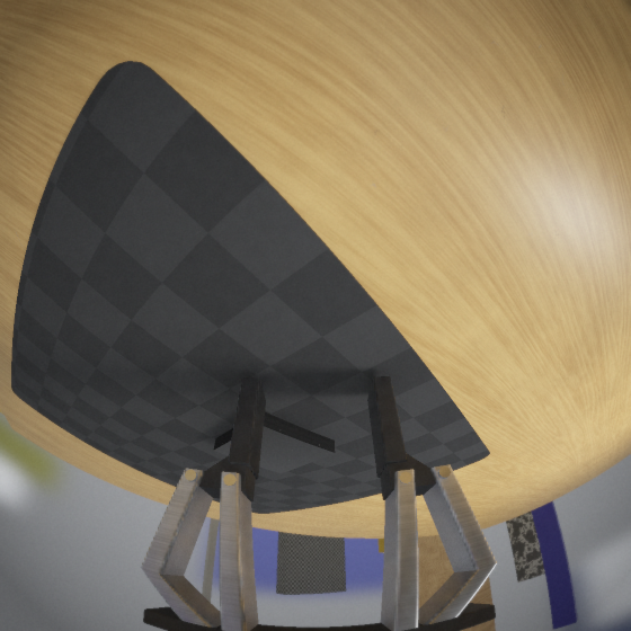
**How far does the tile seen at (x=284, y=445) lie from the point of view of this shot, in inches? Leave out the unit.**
6.3

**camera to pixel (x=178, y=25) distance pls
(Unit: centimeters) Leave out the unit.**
4.5

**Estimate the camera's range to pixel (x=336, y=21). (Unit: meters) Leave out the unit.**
0.048

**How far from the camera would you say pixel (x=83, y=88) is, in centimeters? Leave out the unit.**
5.1

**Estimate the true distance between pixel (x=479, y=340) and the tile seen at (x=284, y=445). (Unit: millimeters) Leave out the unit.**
120

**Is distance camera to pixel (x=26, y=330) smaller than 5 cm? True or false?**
false

